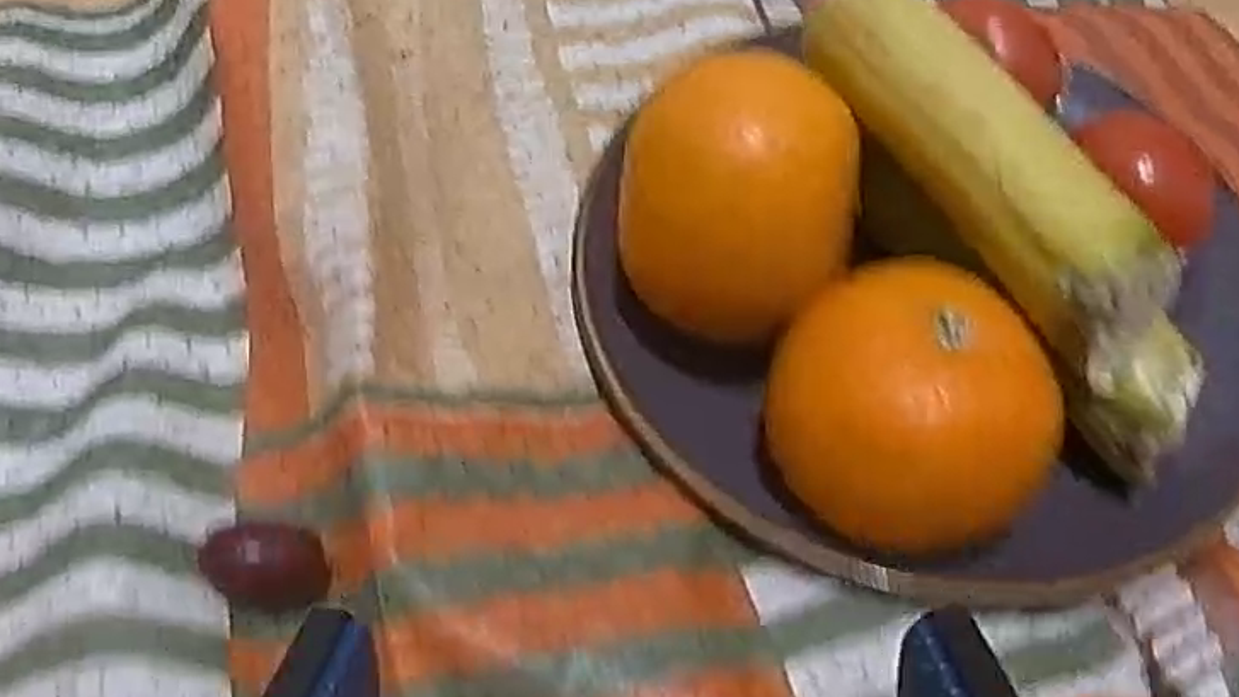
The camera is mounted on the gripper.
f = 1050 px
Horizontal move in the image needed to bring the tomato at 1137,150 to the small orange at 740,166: left.
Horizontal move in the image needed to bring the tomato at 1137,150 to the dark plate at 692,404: left.
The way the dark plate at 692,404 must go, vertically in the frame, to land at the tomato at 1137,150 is up.
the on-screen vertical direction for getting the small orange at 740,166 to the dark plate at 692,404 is down
